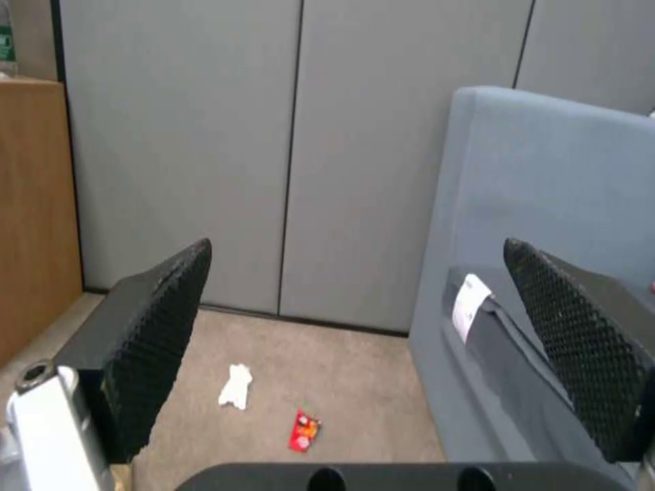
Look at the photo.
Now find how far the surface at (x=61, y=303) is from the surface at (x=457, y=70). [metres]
They're about 1.149 m apart.
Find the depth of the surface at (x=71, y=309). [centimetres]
About 91.8 cm from the camera.
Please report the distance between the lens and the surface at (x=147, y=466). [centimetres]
Depth: 59.5 cm.
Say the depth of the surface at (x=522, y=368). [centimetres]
The camera is 46.9 cm from the surface at (x=522, y=368).
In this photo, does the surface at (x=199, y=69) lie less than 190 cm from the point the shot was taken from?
yes
